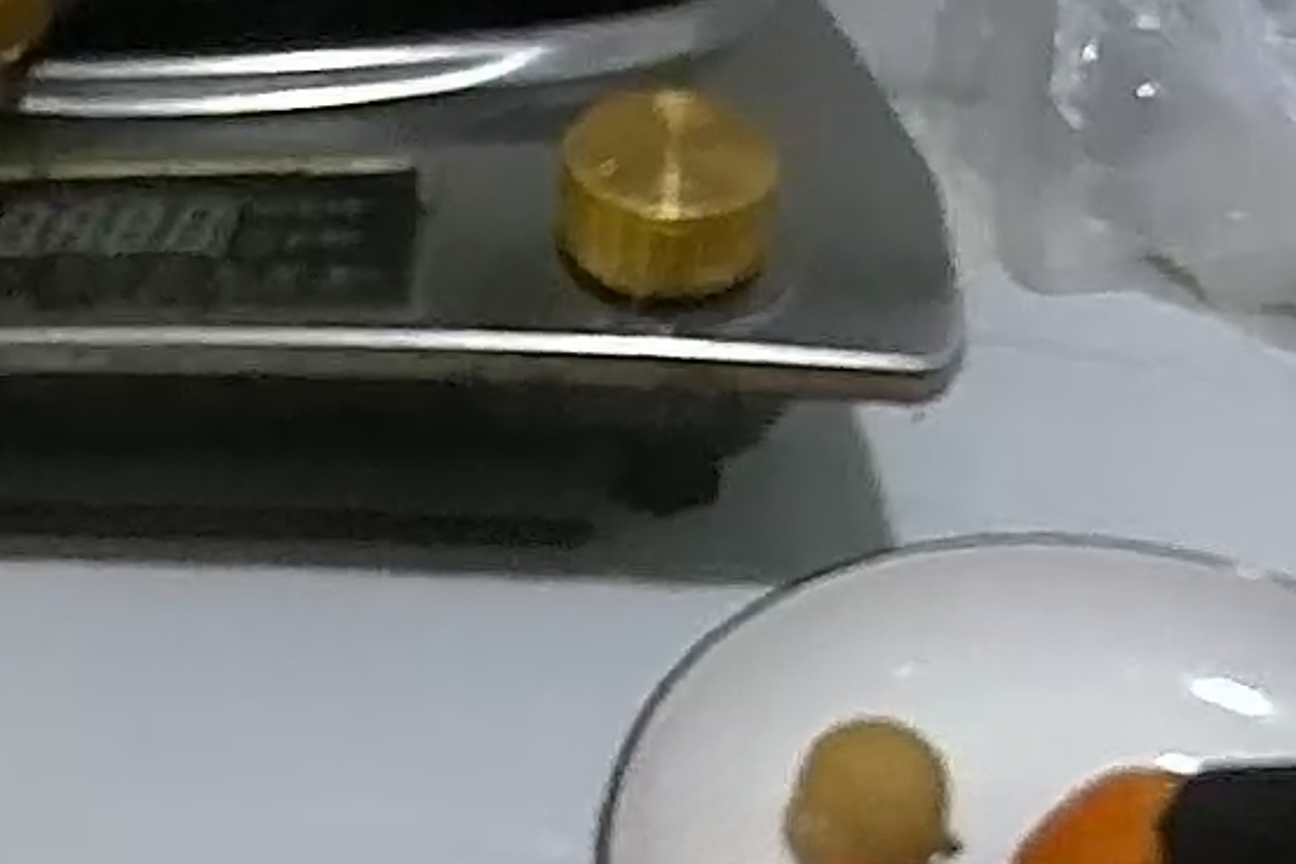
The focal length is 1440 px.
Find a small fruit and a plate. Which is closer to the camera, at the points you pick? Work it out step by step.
Small fruit: pixel (869, 813), depth: about 20.8 cm
Plate: pixel (1053, 665), depth: about 25.2 cm
Compare the depths: 20.8 < 25.2
Answer: small fruit
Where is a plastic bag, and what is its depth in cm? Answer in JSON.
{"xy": [1222, 17], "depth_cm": 37.3}
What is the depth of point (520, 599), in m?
0.292
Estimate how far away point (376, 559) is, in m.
0.302
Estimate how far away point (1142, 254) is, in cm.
44.7
